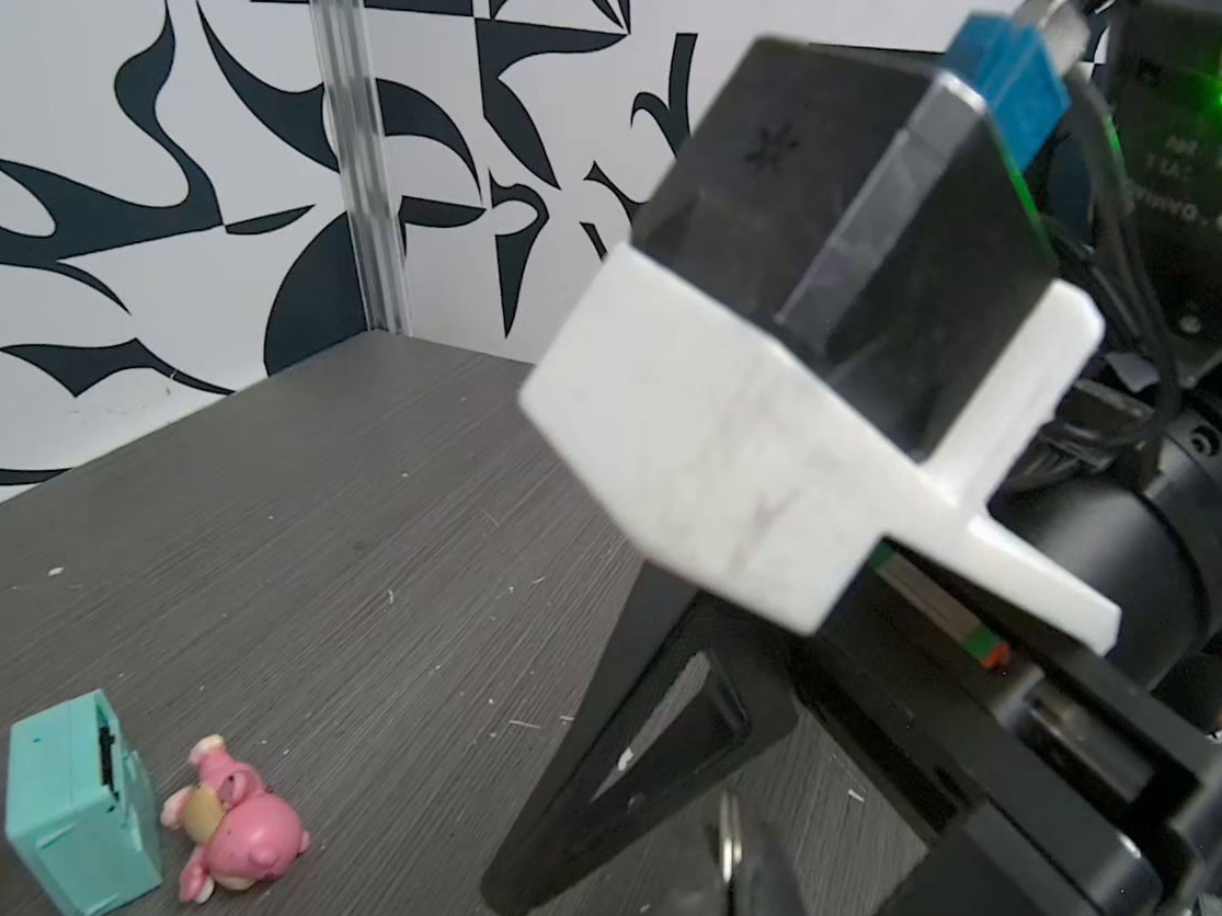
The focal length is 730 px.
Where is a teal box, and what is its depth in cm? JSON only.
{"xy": [78, 821], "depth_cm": 27.2}
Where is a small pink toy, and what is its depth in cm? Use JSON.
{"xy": [247, 834], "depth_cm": 29.4}
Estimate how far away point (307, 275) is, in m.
0.772
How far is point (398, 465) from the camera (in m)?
0.587
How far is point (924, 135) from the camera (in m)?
0.072
